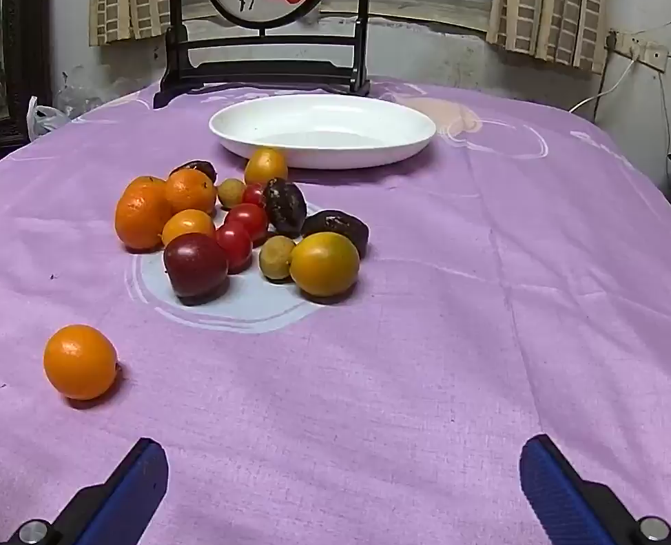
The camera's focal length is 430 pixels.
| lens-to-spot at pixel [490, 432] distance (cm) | 17 |
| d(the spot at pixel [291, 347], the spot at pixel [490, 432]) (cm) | 11 |
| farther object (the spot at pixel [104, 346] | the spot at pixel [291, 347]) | spot at pixel [291, 347] |
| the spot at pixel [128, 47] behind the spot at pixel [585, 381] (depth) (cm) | 108 |
